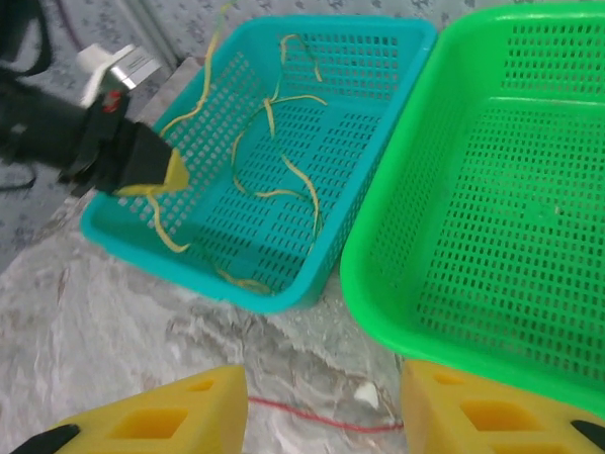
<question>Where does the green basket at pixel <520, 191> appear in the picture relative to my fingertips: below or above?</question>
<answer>above</answer>
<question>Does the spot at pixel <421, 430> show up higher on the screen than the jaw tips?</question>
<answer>no</answer>
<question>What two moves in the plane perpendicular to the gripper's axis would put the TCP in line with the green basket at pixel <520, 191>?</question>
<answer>20.0 centimetres to the right, 5.8 centimetres down</answer>
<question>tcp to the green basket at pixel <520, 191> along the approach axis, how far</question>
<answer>30.0 centimetres</answer>
